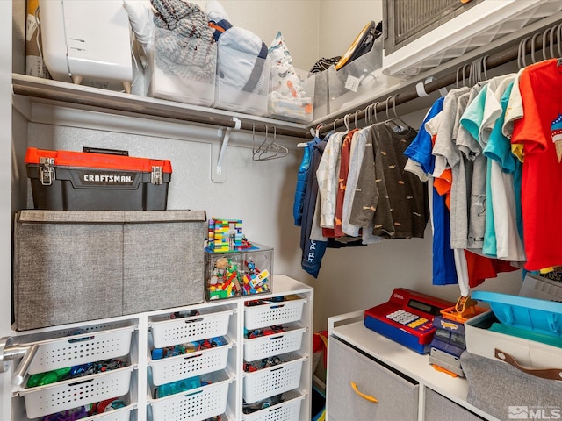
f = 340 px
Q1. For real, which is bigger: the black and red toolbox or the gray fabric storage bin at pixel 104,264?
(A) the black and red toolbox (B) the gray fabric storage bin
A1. B

